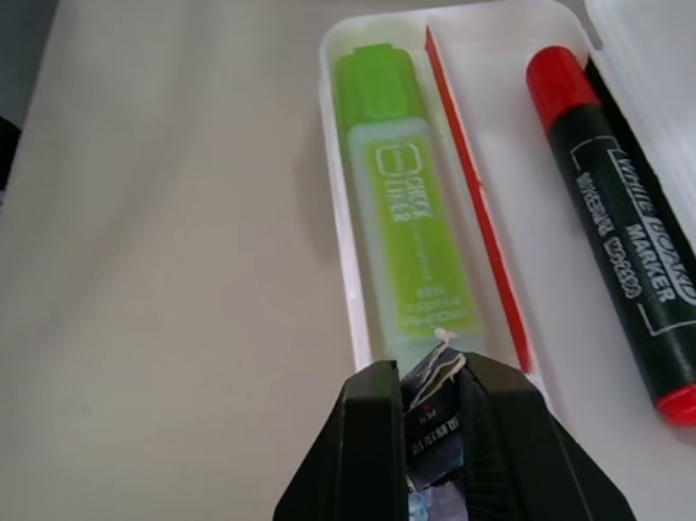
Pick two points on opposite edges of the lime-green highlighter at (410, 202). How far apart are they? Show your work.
True size ≈ 2.3 cm
Edge pixels: (360, 215), (444, 194)
Size in pixels = √((444 - 360)² + (215 - 194)²) = 87 px
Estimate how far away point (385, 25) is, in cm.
18.4
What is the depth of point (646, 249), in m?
0.136
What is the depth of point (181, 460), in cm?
13.4
